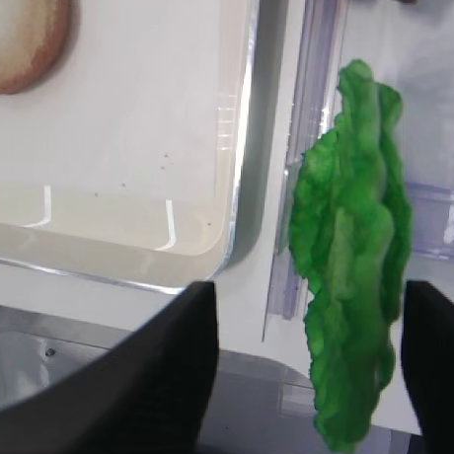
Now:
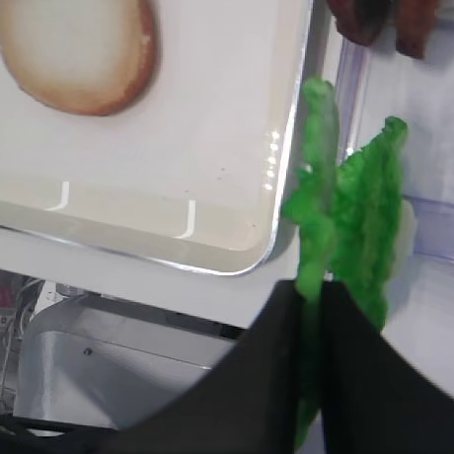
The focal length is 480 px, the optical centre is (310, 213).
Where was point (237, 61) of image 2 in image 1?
[175, 16]
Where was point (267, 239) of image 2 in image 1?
[226, 239]
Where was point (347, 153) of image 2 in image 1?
[321, 130]
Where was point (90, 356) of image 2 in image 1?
[53, 357]
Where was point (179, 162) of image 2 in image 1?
[111, 148]
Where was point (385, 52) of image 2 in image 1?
out of view
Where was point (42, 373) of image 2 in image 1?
[4, 377]
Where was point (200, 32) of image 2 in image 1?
out of view
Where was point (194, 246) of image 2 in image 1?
[139, 251]
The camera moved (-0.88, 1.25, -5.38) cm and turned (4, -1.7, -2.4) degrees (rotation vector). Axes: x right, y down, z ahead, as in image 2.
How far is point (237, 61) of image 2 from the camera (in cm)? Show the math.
Same point in image 1: (175, 16)
Lens distortion: small
With the camera's turn undone = (175, 16) rotated by (-4, 1.7, 2.4) degrees = (201, 50)
Disparity in x = 201 - 237 = -36 px
Pixels from centre = 201 - 310 = -109 px
Depth = (focal length * move right - pixels from centre * move ahead) / disparity = (480 * (-0.88) - (-109) * (-5.38)) / (-36) = (-422.4 - 586.42) / (-36) = -1008.82 / (-36) = 28.0 cm
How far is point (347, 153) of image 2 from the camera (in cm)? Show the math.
Same point in image 1: (321, 130)
Lens distortion: small
With the camera's turn undone = (321, 130) rotated by (-4, 1.7, 2.4) degrees = (338, 165)
Disparity in y = 165 - 153 = 12 px
Pixels from centre = 165 - 213 = -48 px
Depth = (focal length * move down - pixels from centre * move ahead) / disparity = (480 * 1.25 - (-48) * (-5.38)) / 12 = (600 - 258.24) / 12 = 341.76 / 12 = 28.5 cm
